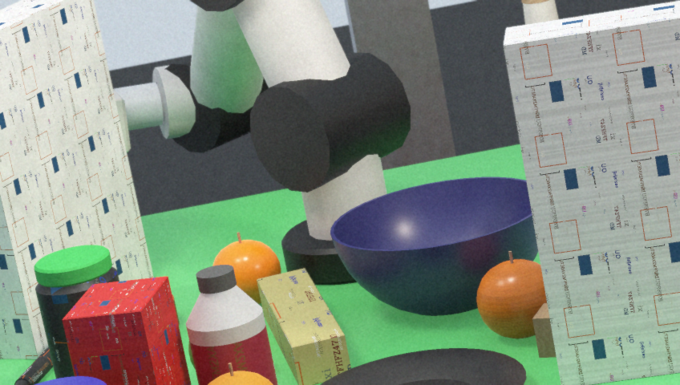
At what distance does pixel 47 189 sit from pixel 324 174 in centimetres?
24.9

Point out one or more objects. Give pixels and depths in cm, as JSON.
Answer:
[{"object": "box", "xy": [303, 327], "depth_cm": 201.6}]

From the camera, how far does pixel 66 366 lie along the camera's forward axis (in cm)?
199.8

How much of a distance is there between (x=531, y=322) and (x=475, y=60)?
3.874m

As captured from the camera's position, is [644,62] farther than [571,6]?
No

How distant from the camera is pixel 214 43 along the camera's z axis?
7.900ft

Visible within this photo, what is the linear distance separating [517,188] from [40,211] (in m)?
0.425

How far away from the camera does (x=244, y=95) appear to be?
2.554 m

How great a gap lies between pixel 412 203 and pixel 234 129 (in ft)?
1.506

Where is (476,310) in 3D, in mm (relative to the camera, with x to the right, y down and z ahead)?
(117, 100, 2090)

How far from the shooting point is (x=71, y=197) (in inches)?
87.70

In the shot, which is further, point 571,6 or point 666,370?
point 571,6

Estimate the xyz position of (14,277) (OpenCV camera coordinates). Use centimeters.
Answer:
(-28.8, 7.5, 215.9)

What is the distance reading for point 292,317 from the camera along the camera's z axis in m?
2.047

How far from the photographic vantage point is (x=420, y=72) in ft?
12.577

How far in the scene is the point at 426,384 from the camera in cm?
193.2

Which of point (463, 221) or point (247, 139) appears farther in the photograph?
point (247, 139)

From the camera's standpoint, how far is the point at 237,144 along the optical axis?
5476 mm
